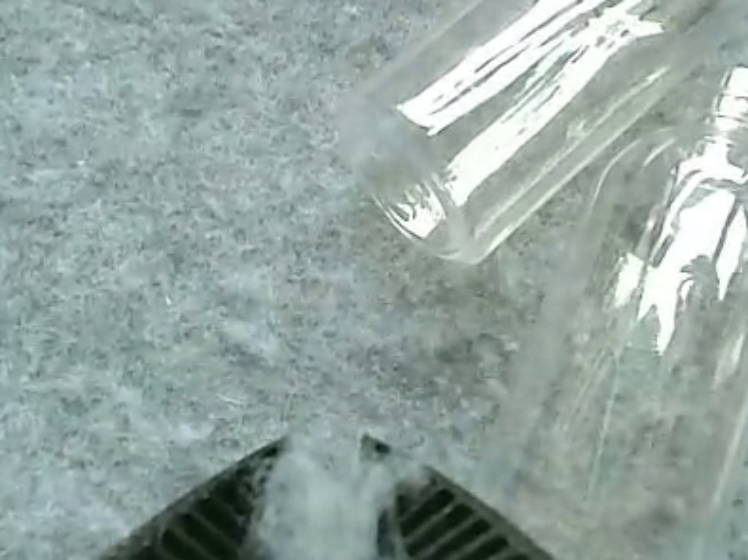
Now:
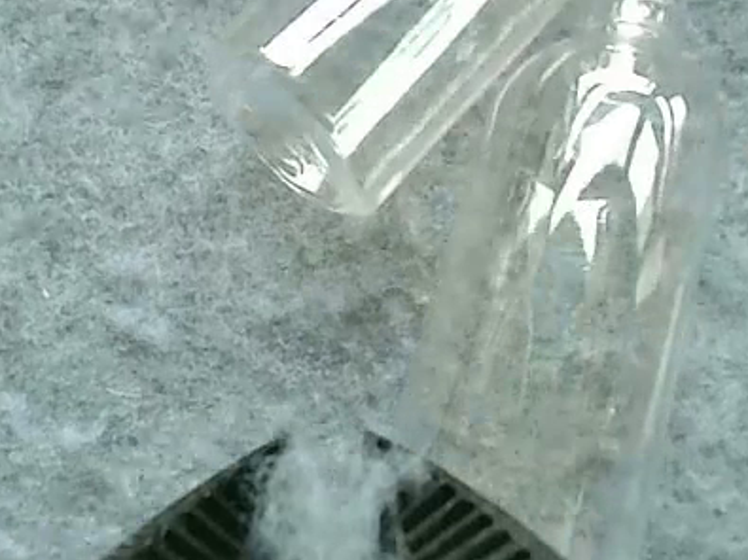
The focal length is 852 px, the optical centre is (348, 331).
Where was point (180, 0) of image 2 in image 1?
[310, 48]
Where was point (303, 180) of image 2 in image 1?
[414, 225]
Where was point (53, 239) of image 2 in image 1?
[179, 252]
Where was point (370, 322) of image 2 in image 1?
[461, 362]
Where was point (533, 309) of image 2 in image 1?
[612, 367]
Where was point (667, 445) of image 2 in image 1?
[729, 509]
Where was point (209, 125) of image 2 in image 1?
[327, 165]
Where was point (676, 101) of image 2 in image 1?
out of view
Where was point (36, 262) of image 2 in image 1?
[162, 271]
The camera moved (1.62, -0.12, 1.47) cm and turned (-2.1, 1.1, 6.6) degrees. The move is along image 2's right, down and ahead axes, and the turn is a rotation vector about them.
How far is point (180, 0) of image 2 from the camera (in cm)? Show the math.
Same point in image 1: (310, 48)
Lens distortion: small
Corrected for the turn = (310, 48) rotated by (2.1, -1.1, -6.6) degrees = (258, 20)
Parallax in x = 258 - 180 = 78 px
Pixels from centre = 258 - 348 = -90 px
Depth = (focal length · move right - pixels from centre · move ahead) / parallax = (852 · 1.62 - (-90) · 1.47) / 78 = (1380.24 - (-132.3)) / 78 = 1512.54 / 78 = 19.4 cm
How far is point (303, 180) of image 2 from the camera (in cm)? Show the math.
Same point in image 1: (414, 225)
Lens distortion: small
Corrected for the turn = (414, 225) rotated by (2.1, -1.1, -6.6) degrees = (383, 187)
Parallax in x = 383 - 303 = 80 px
Pixels from centre = 383 - 348 = 35 px
Depth = (focal length · move right - pixels from centre · move ahead) / parallax = (852 · 1.62 - 35 · 1.47) / 80 = (1380.24 - 51.45) / 80 = 1328.79 / 80 = 16.6 cm
